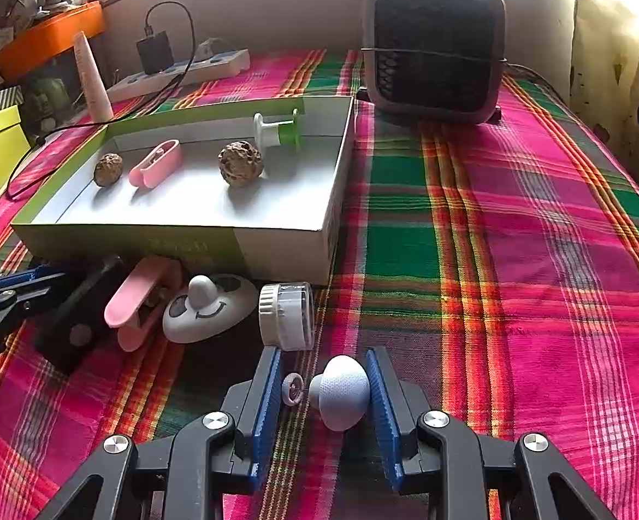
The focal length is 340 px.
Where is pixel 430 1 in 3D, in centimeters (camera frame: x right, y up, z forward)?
(8.2, 19.4, 18.7)

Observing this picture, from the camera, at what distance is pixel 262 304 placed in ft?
0.40

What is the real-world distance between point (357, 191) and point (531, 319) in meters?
0.12

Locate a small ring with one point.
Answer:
[292,389]

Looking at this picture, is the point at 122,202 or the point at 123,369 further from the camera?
the point at 122,202

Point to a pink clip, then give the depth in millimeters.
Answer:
(141,298), 133 millimeters

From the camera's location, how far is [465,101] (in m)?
0.23

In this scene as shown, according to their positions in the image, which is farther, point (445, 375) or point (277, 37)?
point (277, 37)

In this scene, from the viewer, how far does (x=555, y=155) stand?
0.752 feet

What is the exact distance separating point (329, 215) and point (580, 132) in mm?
328

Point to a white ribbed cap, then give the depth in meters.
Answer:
(288, 315), 0.120 meters

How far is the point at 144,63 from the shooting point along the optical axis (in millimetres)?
423

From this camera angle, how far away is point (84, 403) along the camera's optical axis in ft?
0.40

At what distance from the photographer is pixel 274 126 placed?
0.22 meters

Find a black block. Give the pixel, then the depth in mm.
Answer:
(81, 315), 133 mm

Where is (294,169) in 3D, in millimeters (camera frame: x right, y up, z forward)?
(-17, 61, 223)

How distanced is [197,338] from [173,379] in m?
0.03

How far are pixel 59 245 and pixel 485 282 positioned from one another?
10.06 inches

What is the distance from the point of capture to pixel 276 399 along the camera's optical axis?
9.6cm

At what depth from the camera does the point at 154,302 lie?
0.14m

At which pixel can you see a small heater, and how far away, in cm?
[433,47], 21.1 cm

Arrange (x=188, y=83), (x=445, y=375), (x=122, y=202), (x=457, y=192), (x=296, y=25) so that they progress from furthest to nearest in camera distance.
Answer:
1. (x=296, y=25)
2. (x=188, y=83)
3. (x=122, y=202)
4. (x=457, y=192)
5. (x=445, y=375)
